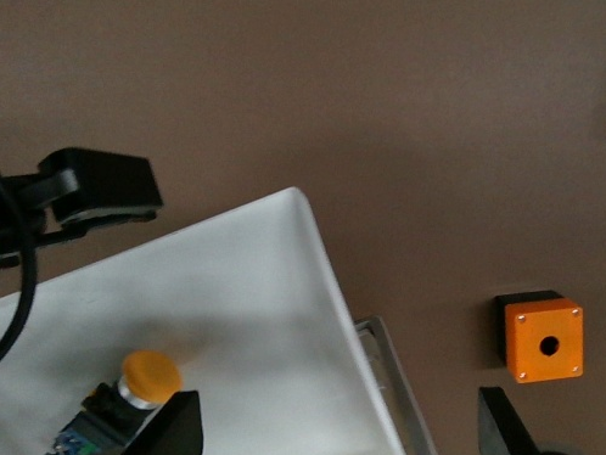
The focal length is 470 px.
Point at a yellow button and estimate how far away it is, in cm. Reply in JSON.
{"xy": [147, 376], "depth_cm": 28.2}
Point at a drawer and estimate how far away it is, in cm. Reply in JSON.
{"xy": [261, 298], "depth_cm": 30.3}
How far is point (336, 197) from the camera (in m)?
0.51
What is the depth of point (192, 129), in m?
0.49
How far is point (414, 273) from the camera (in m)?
0.53
